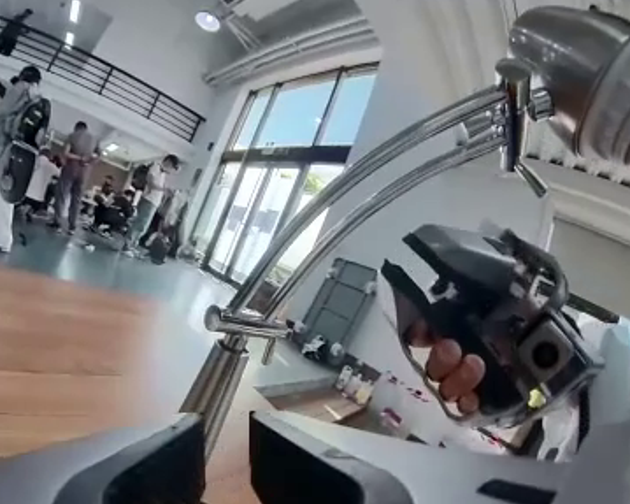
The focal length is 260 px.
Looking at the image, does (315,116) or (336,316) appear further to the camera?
(315,116)

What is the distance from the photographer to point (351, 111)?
4.446m

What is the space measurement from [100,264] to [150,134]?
439.2 cm

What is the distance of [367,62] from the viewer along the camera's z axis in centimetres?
446.2

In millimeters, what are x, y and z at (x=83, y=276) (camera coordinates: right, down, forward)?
(-2098, 179, 1817)

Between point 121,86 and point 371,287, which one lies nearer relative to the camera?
point 371,287

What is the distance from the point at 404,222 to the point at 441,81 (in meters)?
1.965

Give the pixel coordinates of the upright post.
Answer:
(214, 385)

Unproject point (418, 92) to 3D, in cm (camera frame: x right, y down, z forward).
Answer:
(144.9, -208.2, 339.8)

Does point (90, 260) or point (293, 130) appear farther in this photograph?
point (293, 130)

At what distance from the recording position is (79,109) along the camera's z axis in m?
3.851

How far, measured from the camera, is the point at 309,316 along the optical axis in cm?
318.6

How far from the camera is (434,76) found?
10.849 feet

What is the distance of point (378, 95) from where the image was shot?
12.242 ft

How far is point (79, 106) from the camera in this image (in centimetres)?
383.6

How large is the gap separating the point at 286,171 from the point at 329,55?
232.6 centimetres

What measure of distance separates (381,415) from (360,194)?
2.546 meters

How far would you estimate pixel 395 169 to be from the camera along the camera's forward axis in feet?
10.919
